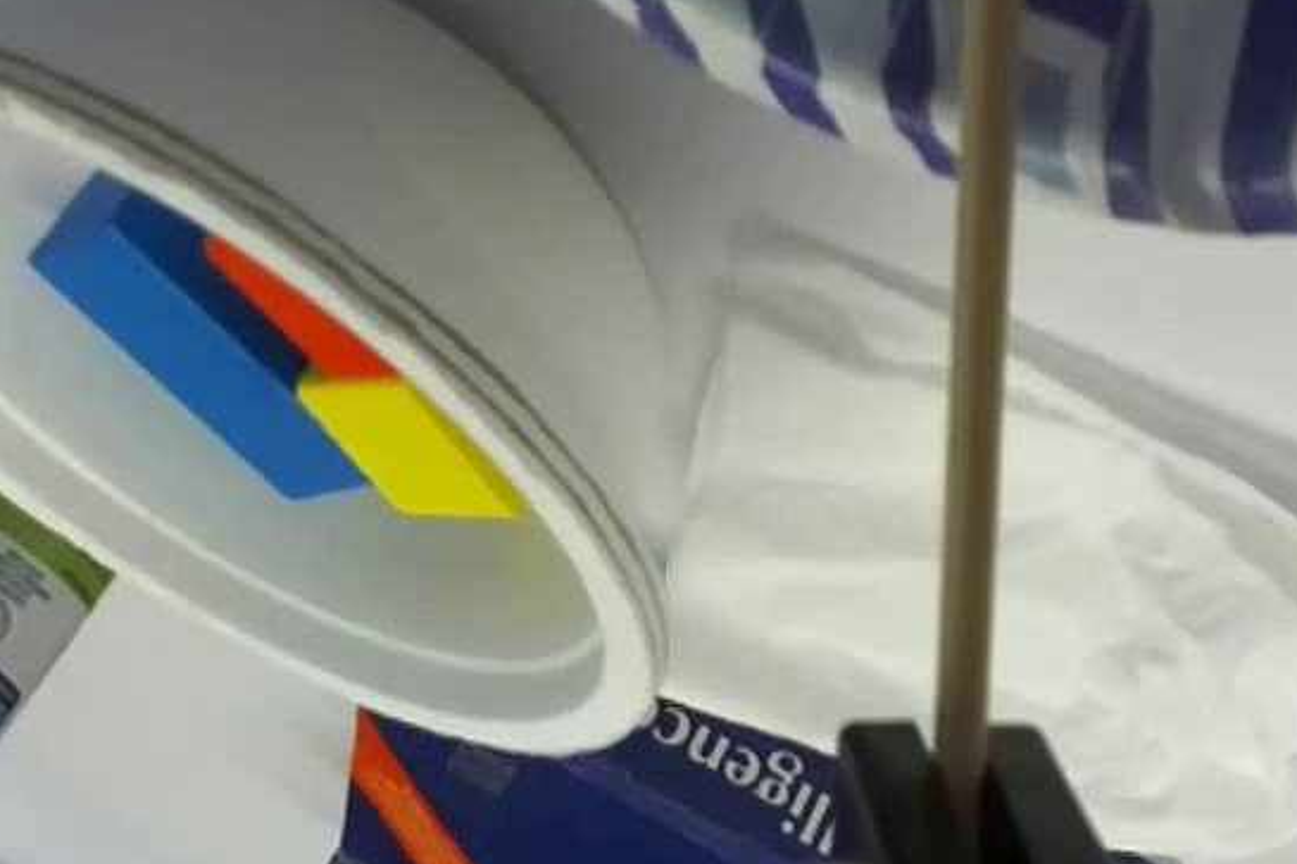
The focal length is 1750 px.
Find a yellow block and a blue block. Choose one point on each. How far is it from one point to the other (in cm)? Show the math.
Yellow block: at (431, 474), depth: about 27.5 cm
Blue block: at (103, 253), depth: about 26.8 cm
Offset across the image: about 6.0 cm
Depth offset = 27.5 - 26.8 = 0.7 cm
Straight-line distance = sqrt(offset across the image^2 + depth offset^2) = sqrt(6.0^2 + 0.7^2) = 6.0 cm
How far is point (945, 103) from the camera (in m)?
0.172
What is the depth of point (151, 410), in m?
0.314
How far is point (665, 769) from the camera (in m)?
0.353
